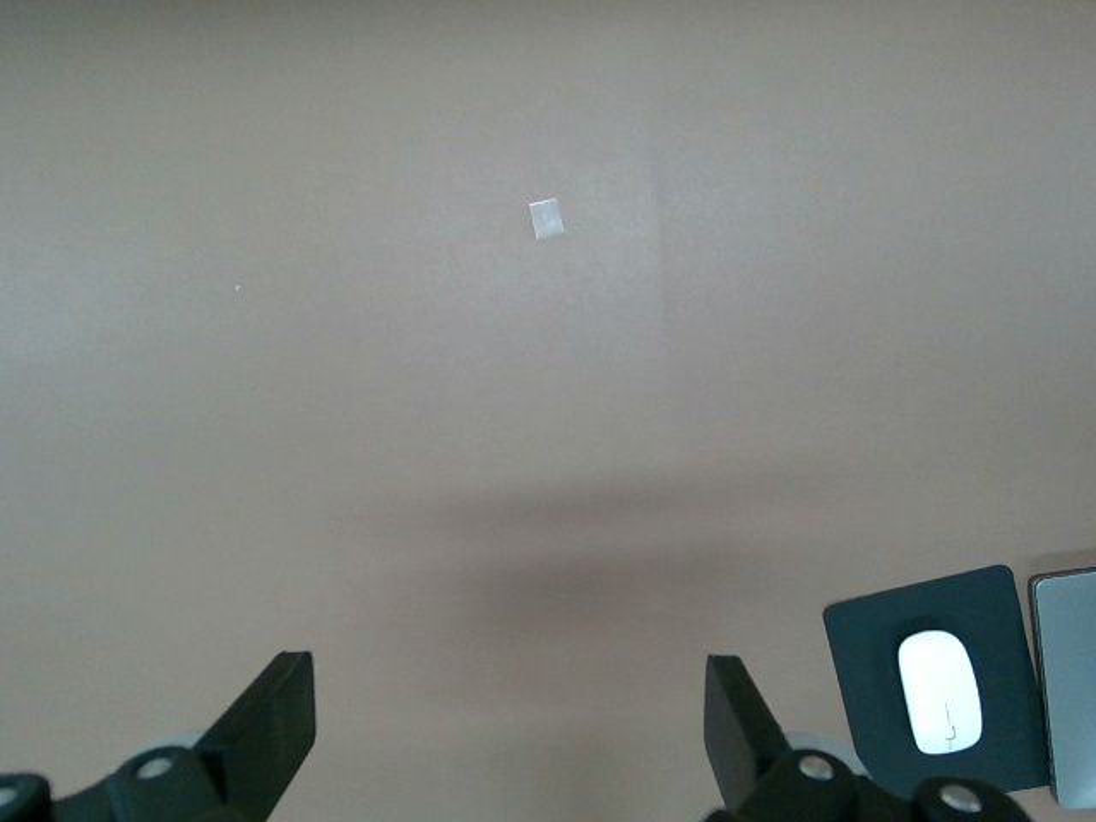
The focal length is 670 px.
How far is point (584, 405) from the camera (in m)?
0.57
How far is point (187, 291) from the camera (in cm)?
58.7
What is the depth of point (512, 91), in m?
0.55
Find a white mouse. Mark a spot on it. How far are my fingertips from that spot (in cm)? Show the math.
Where the fingertips would meet: at (511, 669), depth ≈ 16.4 cm
White mouse: at (941, 690), depth ≈ 56.0 cm
Ahead = object depth − fingertip depth = 56.0 − 16.4 = 39.6 cm
Right of the fingertips ≈ 34.1 cm
Down from the fingertips ≈ 17.0 cm
Straight-line distance = √(ahead² + right² + down²) = √(39.6² + 34.1² + 17.0²) = 55.0 cm
